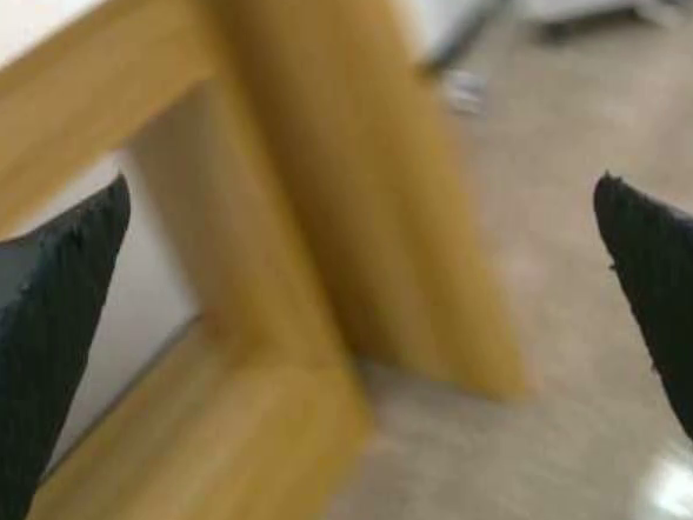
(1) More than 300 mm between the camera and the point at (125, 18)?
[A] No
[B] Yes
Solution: B
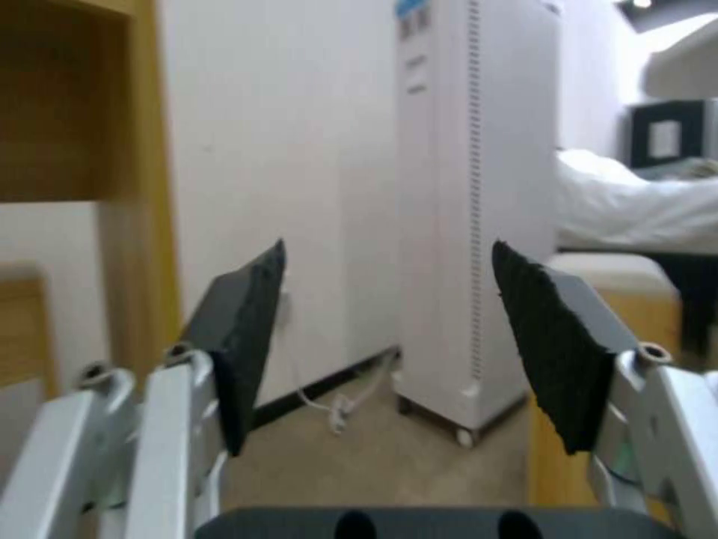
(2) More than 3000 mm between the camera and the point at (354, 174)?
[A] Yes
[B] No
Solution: B
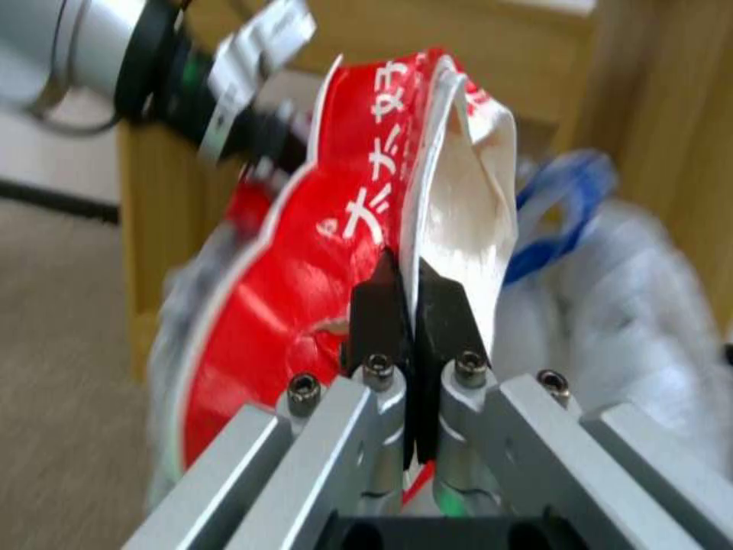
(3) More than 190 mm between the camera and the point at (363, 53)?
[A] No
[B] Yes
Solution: B
